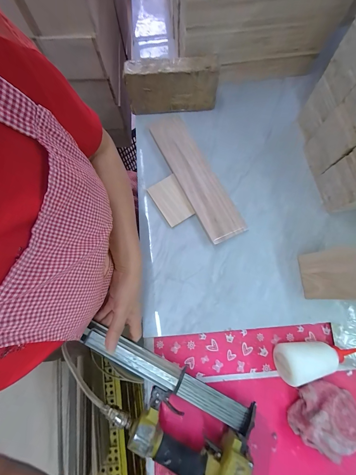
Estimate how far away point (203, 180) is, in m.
0.47
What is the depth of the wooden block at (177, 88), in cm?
49.2
